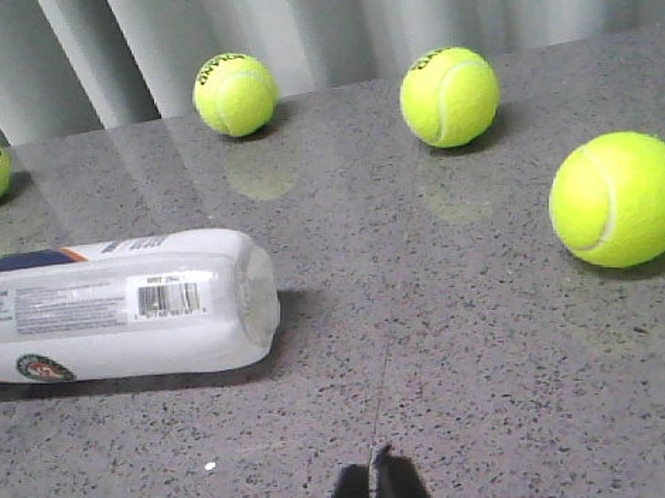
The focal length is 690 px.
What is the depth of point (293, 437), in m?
0.33
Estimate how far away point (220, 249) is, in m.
0.35
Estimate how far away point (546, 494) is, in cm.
27.6
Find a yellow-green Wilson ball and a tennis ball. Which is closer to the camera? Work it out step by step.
Yellow-green Wilson ball: at (449, 91), depth ~ 45.7 cm
Tennis ball: at (621, 191), depth ~ 32.6 cm
Depths: 32.6 < 45.7
Closer to the camera: tennis ball
